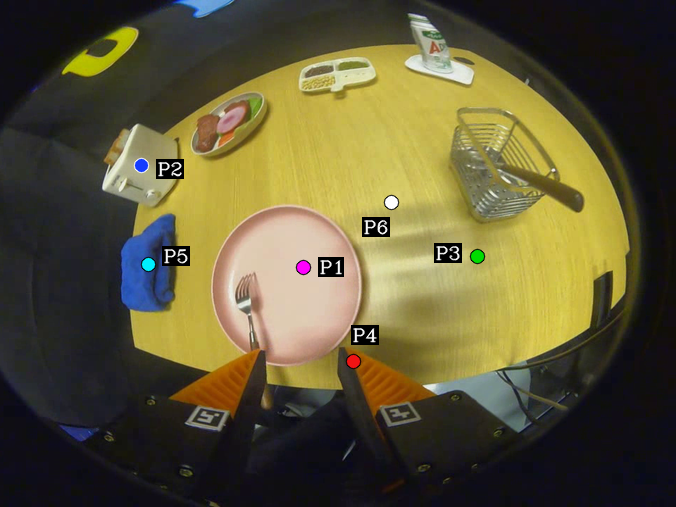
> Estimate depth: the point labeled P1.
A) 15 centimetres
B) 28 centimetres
B) 28 centimetres
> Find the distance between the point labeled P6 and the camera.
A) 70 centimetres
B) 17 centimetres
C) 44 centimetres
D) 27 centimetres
D) 27 centimetres
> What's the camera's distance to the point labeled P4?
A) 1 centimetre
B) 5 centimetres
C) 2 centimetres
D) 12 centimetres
D) 12 centimetres
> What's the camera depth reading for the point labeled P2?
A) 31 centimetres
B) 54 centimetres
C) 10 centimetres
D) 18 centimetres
A) 31 centimetres
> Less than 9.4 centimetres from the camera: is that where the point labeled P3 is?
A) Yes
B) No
B) No
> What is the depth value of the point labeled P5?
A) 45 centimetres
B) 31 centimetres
B) 31 centimetres
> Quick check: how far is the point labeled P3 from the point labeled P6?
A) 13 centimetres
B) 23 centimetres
A) 13 centimetres
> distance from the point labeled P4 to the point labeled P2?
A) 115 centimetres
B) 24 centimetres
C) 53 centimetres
C) 53 centimetres
